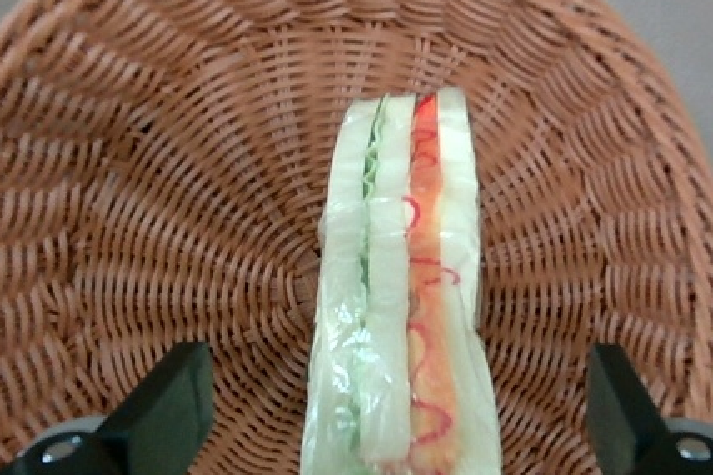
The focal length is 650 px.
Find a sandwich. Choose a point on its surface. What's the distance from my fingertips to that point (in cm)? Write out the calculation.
Where the fingertips would meet: at (404, 354), depth ≈ 16.3 cm
Sandwich: at (407, 289), depth ≈ 17.9 cm
Forward = object depth - fingertip depth = 17.9 - 16.3 = 1.6 cm
Right of the fingertips ≈ 0.0 cm
Down from the fingertips ≈ -1.3 cm
Total distance = √(forward² + right² + down²) = √(1.6² + 0.0² + (-1.3)²) = 2.1 cm
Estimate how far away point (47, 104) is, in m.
0.23
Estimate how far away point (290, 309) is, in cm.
26.9
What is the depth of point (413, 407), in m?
0.16
